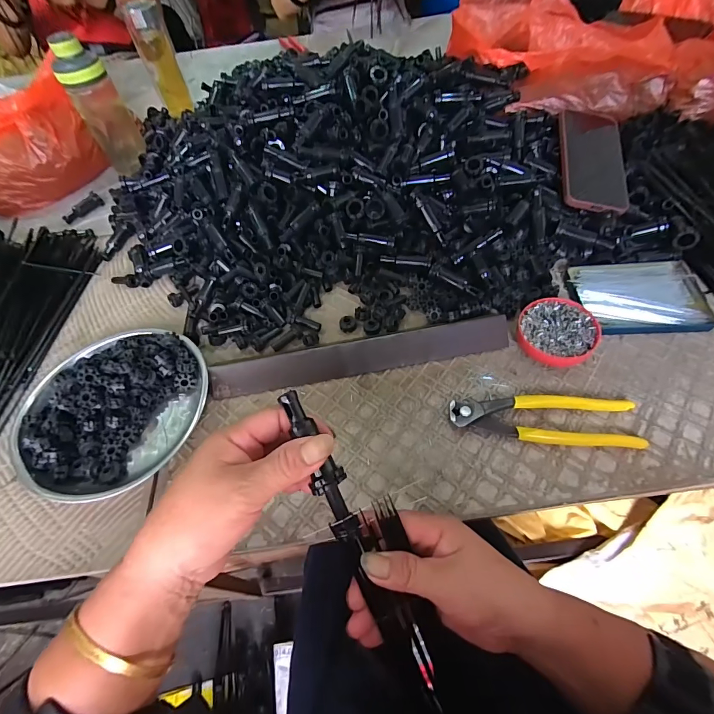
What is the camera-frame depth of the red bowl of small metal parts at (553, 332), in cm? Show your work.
Opposite edges: (516, 332), (601, 332)
True span parallel to the image plane ≈ 9.0 cm
Apparent span = 601 − 516 = 85 px
Focal length ≈ 380 px
Depth = focal length × true span / apparent span = 380 × 9.0 / 85 = 40.2 cm
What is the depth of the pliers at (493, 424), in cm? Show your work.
Opposite edges: (453, 425), (647, 440)
True span parallel to the image plane ≈ 18.1 cm
Apparent span = √((647 − 453)² + (440 − 425)²) = 195 px
Depth = focal length × true span / apparent span = 380 × 18.1 / 195 = 35.3 cm
